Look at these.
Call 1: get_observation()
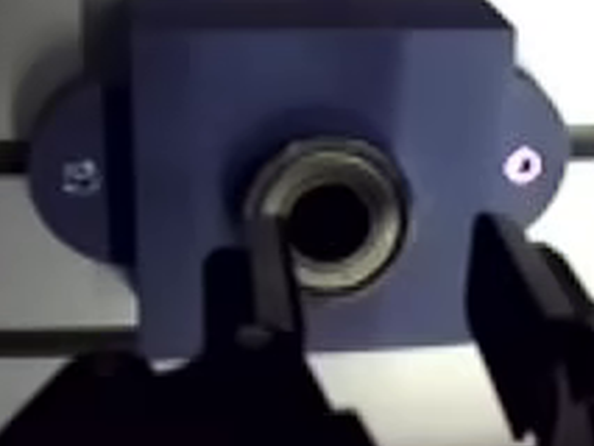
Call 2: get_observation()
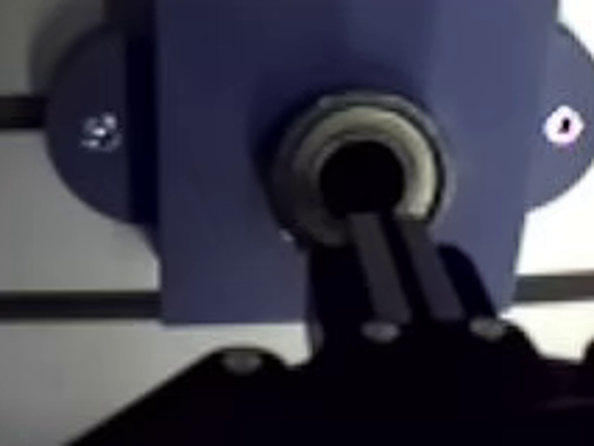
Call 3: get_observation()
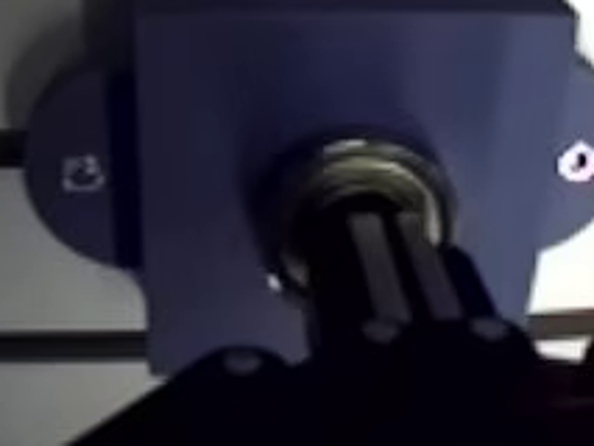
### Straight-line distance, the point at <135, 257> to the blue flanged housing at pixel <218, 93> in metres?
0.043

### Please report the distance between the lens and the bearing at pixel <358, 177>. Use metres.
0.179

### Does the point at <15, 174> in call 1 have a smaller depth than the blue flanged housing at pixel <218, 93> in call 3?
No

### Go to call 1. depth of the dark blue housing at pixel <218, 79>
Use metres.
0.201

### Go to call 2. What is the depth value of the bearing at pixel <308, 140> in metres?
0.194

